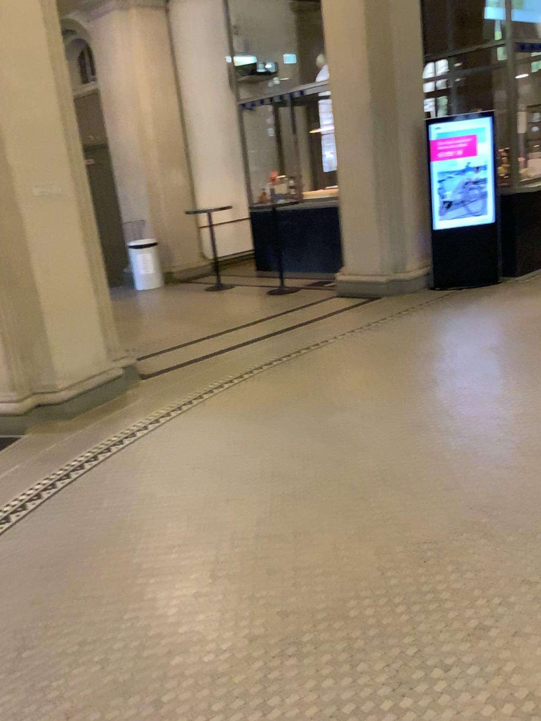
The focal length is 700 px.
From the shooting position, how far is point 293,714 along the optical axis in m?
2.06

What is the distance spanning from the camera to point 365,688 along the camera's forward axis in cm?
212

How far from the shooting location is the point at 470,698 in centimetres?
203

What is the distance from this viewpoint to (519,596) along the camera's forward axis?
8.02 ft

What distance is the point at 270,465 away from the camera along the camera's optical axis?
378cm

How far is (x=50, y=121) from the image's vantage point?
188 inches

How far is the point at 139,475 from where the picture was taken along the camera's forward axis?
12.7 ft

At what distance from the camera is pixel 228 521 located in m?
3.23

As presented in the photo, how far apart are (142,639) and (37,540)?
102 cm

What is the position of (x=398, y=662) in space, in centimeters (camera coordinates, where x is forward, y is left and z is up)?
(221, -40, -95)

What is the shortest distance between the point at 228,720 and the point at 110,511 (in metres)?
1.59

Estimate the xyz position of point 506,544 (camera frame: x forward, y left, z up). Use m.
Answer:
(2.77, -0.93, -0.73)

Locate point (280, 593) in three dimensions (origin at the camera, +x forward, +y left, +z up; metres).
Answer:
(2.64, -0.04, -0.88)

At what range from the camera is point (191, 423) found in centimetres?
454

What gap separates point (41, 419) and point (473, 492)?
120 inches

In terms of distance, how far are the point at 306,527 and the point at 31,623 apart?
1.18 m

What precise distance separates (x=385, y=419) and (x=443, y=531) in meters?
1.34
